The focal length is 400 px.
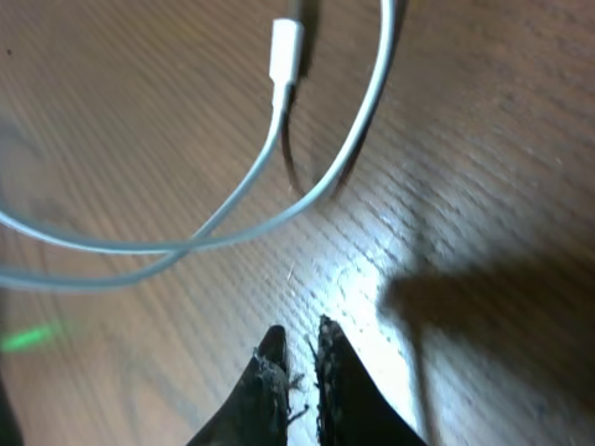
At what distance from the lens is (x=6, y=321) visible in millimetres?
285

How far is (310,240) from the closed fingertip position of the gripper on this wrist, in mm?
42

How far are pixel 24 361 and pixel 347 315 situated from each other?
262mm

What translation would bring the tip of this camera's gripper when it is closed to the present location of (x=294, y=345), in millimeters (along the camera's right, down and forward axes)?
(0, 5, 36)

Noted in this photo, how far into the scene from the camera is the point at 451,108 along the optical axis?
97 mm

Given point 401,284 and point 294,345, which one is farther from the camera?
point 294,345

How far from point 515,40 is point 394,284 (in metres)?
0.06

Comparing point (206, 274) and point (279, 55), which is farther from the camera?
point (206, 274)

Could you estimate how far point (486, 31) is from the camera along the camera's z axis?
9.2 centimetres

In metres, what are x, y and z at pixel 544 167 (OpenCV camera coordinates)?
(0.054, -0.012, 0.087)

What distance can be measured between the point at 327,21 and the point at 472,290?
8.4 cm

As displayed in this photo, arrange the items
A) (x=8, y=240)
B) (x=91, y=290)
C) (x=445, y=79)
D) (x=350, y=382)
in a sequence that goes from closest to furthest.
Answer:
(x=350, y=382) → (x=445, y=79) → (x=91, y=290) → (x=8, y=240)

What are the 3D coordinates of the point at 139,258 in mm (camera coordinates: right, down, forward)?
(-71, 16, 180)

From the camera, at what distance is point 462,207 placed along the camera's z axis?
98 millimetres

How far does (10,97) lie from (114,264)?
150 mm

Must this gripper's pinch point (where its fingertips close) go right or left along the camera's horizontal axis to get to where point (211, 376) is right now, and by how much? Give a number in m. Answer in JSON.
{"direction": "left", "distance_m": 0.032}

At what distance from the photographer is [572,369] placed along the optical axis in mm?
87

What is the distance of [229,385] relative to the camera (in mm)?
151

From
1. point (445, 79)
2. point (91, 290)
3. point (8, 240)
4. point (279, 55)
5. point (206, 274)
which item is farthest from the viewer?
point (8, 240)

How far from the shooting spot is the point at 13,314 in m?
0.28

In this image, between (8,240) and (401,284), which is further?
(8,240)

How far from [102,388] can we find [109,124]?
13.6 cm

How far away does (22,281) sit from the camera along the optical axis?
258mm

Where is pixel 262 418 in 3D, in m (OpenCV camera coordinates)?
(-0.006, 0.030, 0.063)

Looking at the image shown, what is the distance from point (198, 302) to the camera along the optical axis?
0.517 ft

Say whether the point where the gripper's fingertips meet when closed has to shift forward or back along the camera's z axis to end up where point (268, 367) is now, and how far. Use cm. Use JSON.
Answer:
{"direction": "back", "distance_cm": 1.8}

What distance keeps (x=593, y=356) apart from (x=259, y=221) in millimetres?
95
